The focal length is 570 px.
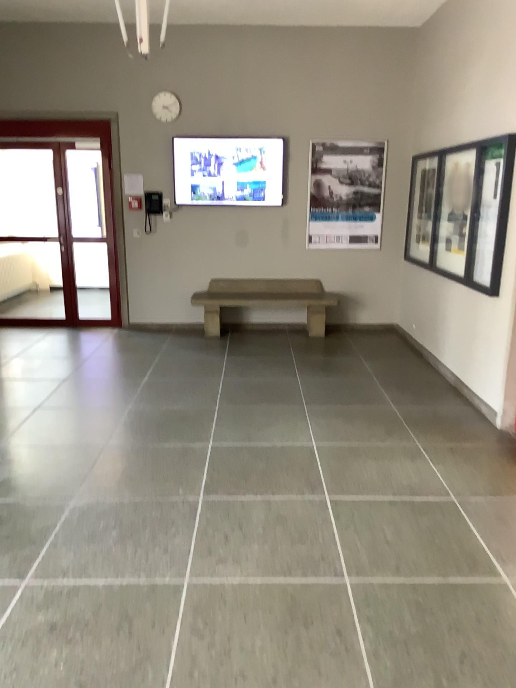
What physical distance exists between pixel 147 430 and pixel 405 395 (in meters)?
2.09

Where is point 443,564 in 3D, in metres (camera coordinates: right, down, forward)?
(0.83, 1.01, 2.54)

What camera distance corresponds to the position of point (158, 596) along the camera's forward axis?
2330 mm

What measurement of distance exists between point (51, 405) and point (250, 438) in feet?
5.34

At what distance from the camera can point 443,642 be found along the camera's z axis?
2.10 meters

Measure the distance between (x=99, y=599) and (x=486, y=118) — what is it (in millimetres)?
4097

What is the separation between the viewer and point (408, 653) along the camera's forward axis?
2.05m

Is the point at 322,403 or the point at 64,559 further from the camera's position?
the point at 322,403

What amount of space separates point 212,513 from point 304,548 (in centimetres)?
53

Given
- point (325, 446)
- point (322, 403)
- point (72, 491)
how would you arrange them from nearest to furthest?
point (72, 491)
point (325, 446)
point (322, 403)

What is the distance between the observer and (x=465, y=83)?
4613 mm

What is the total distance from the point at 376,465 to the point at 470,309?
6.13 feet

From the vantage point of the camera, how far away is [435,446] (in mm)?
3713

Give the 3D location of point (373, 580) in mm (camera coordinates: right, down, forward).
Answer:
(498, 1041, 2430)

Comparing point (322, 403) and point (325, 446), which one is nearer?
point (325, 446)

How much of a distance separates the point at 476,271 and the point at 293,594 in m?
3.15

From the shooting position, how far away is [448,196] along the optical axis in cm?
496

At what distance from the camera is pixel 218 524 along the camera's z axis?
2836mm

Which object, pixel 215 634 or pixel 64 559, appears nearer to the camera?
pixel 215 634

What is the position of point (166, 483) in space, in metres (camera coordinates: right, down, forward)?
(-0.51, 0.83, 3.22)

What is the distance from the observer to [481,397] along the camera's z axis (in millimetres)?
4387

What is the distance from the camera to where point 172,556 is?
8.49 feet

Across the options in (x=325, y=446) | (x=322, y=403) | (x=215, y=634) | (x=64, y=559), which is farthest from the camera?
(x=322, y=403)
